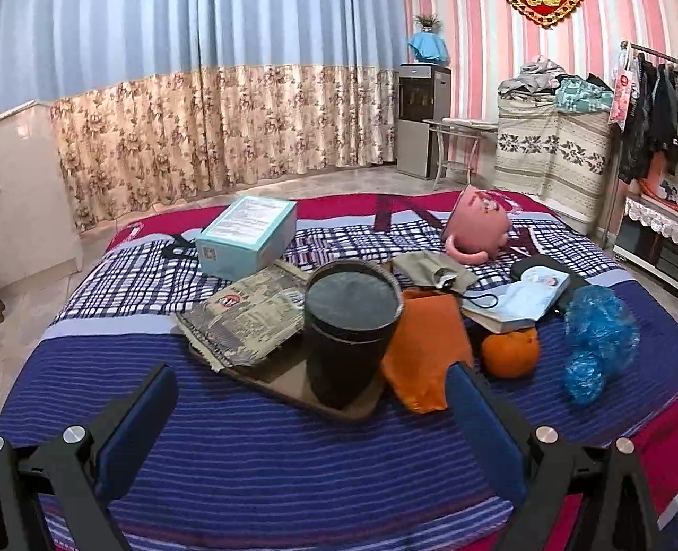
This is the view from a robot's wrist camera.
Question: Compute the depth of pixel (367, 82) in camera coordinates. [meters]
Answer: Roughly 2.459 m.

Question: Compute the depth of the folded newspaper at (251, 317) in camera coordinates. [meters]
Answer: Roughly 0.240 m.

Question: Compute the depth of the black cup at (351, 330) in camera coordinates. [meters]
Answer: Roughly 0.167 m.

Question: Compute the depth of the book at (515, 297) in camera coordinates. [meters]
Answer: Roughly 0.288 m.

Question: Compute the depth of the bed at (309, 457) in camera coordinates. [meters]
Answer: Roughly 0.167 m.

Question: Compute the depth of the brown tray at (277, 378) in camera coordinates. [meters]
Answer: Roughly 0.216 m.

